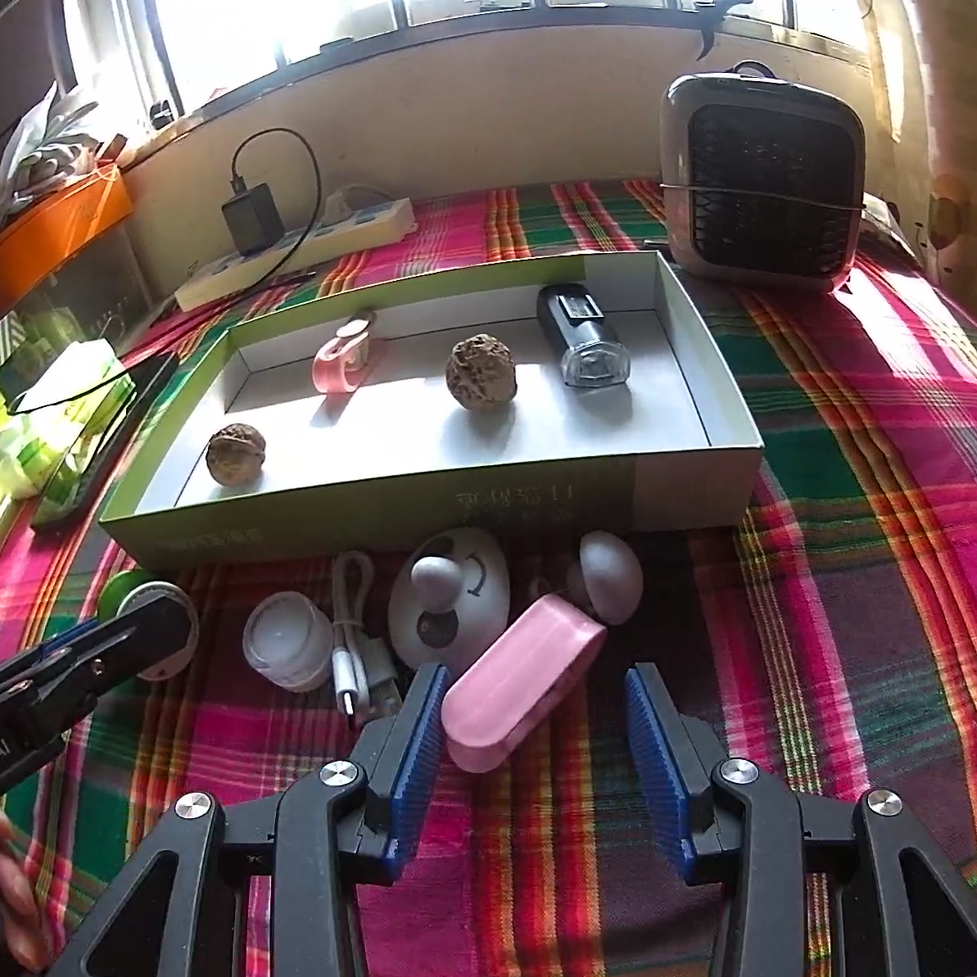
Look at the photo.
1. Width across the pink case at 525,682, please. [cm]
2.1 cm.
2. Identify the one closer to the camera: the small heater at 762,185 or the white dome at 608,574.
The white dome.
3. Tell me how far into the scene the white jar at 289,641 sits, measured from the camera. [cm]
13.0 cm.
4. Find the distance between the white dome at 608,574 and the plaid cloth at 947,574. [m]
0.127 m.
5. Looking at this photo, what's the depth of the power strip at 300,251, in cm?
35.9 cm.
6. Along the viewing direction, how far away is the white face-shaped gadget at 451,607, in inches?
5.0 in.
